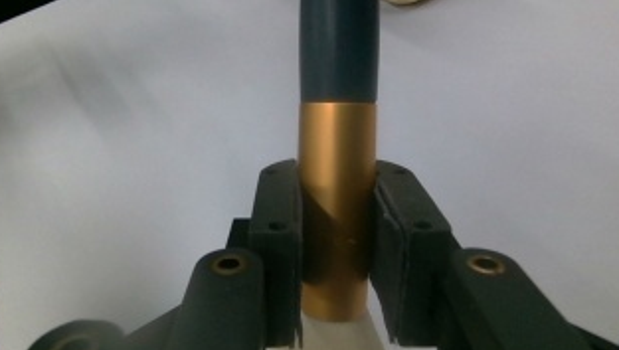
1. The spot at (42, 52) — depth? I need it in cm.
39.2cm.
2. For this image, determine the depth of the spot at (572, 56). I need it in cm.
26.1cm.
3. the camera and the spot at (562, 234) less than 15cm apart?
No.
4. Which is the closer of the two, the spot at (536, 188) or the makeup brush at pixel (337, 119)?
The makeup brush at pixel (337, 119).
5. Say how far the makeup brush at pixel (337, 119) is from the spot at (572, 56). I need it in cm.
24.9cm.
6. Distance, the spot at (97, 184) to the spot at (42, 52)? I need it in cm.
21.0cm.
